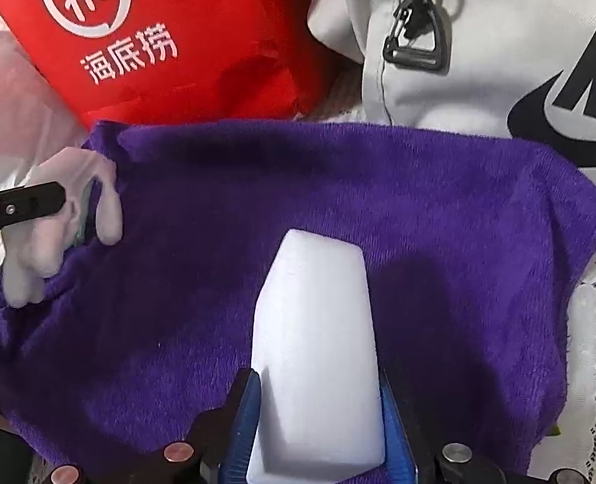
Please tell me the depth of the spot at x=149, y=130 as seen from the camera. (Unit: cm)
25.7
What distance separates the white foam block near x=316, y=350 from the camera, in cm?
11.2
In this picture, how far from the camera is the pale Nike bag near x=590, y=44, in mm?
106
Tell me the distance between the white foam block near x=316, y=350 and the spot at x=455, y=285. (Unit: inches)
3.1
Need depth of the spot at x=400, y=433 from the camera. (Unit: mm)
82
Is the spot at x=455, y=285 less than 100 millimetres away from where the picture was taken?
No.
